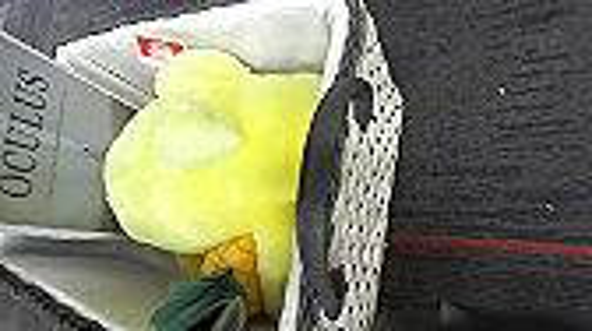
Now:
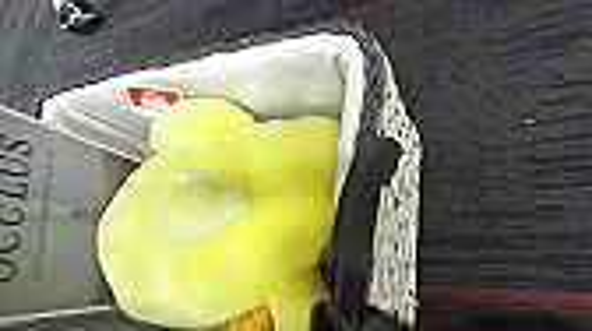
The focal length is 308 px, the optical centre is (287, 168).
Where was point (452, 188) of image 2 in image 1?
[427, 149]
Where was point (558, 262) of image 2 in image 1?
[511, 214]
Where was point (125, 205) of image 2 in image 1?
[131, 137]
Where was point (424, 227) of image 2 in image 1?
[399, 183]
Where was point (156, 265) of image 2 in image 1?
[156, 187]
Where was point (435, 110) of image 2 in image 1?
[419, 79]
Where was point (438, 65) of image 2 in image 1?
[427, 36]
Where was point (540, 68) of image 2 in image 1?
[518, 43]
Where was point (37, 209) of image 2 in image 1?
[51, 139]
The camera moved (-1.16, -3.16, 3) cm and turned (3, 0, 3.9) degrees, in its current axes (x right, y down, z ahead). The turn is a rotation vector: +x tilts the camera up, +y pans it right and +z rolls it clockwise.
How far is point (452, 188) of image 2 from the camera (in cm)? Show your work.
Match in image 1: (427, 149)
Lens distortion: small
Corrected for the turn = (427, 149) rotated by (-3, 0, -3.9) degrees = (426, 156)
Shift in y = 156 - 188 = -32 px
Pixels from centre = 156 - 168 = -12 px
Depth = (focal length * move down - pixels from centre * move ahead) / shift = (308 * (-3.16) - (-12) * 3) / (-32) = (-973.28 - (-36)) / (-32) = -937.28 / (-32) = 29.3 cm
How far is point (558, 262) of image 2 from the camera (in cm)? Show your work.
Match in image 1: (511, 214)
Lens distortion: small
Corrected for the turn = (511, 214) rotated by (-3, 0, -3.9) degrees = (516, 215)
Shift in y = 215 - 262 = -47 px
Pixels from centre = 215 - 168 = 47 px
Depth = (focal length * move down - pixels from centre * move ahead) / shift = (308 * (-3.16) - 47 * 3) / (-47) = (-973.28 - 141) / (-47) = -1114.28 / (-47) = 23.7 cm
